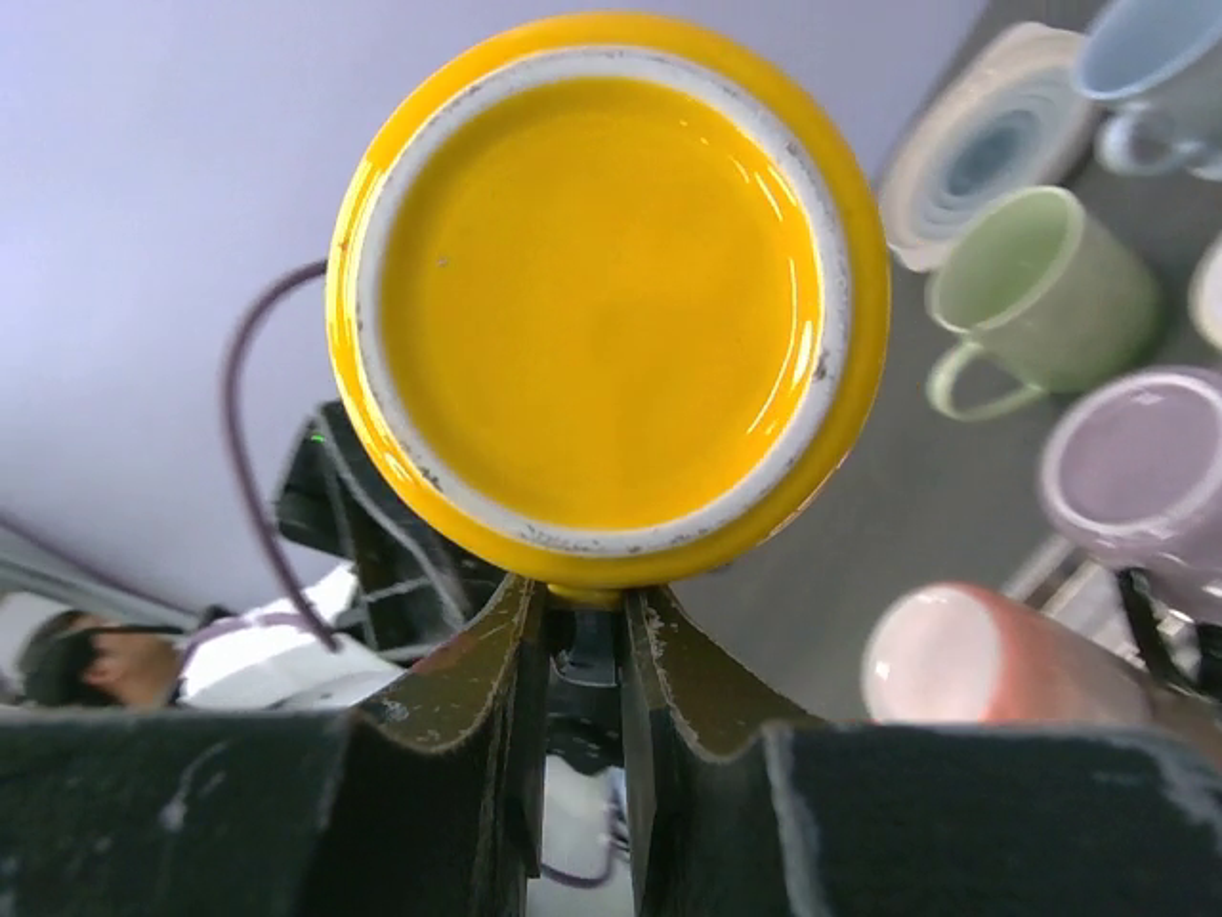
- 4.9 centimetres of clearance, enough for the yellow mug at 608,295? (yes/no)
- No
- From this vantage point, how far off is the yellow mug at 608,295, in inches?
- 4.0 inches
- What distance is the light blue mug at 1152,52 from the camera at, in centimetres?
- 39.7 centimetres
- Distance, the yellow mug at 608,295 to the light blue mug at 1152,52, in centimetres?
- 46.0 centimetres
